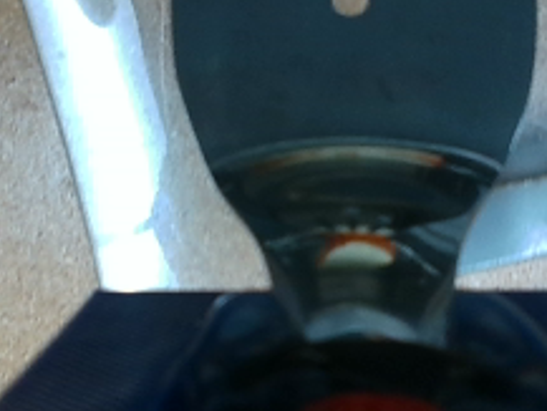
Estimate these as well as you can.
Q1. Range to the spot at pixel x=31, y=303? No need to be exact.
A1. Approx. 30 centimetres.

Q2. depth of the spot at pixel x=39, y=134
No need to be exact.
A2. Approx. 29 centimetres.

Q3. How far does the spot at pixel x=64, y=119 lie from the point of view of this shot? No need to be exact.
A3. Approx. 29 centimetres.

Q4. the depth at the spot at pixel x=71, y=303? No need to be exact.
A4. Approx. 30 centimetres.

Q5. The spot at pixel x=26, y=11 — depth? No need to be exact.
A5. Approx. 28 centimetres.

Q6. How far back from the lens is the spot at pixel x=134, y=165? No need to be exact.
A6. Approx. 29 centimetres.

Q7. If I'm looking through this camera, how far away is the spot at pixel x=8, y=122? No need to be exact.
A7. Approx. 29 centimetres.

